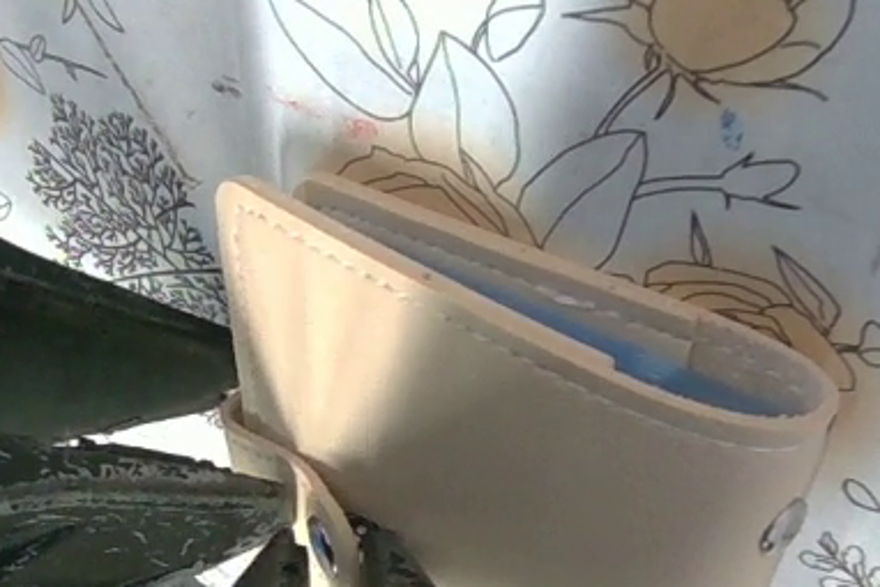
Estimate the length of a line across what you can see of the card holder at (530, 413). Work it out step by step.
Real span ≈ 7.8 cm
Opposite edges: (236, 356), (777, 558)
Span in the image = √((777 - 236)² + (558 - 356)²) = 577 px
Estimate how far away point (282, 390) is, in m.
0.144
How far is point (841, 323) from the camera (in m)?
0.099
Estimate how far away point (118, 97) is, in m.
0.155
